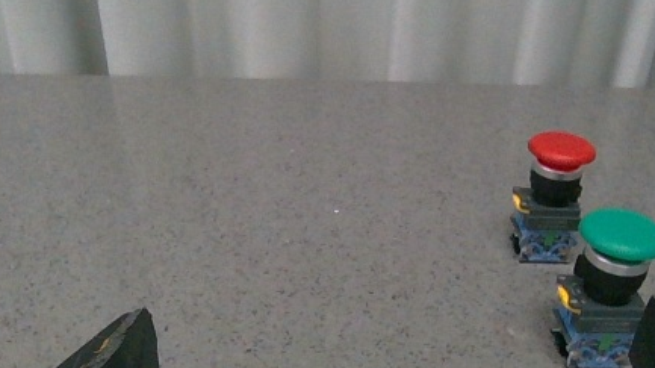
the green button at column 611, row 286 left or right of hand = right
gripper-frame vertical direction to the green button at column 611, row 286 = down
